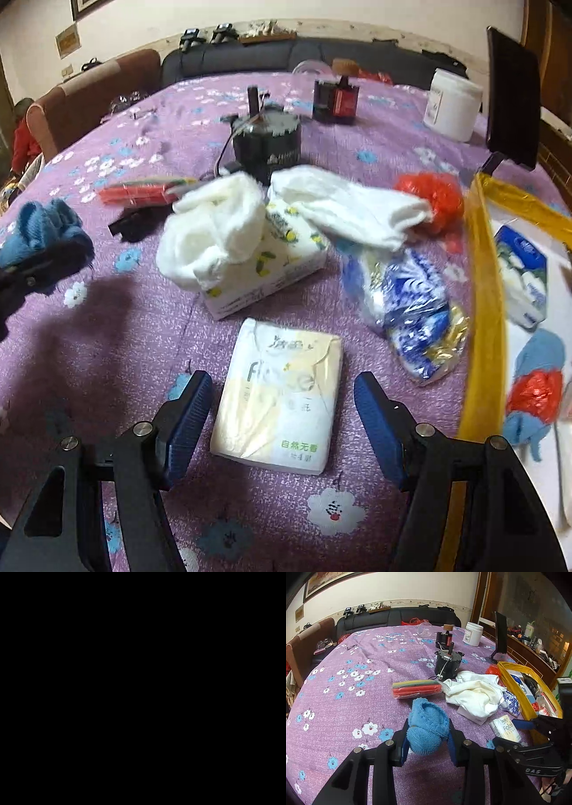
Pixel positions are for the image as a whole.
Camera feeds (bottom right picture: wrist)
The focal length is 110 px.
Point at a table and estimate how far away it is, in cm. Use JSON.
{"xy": [345, 697], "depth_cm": 17.9}
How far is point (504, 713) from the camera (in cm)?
19.8
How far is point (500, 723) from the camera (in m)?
0.158
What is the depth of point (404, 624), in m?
1.030
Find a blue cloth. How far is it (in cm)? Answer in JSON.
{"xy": [427, 726], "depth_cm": 8.3}
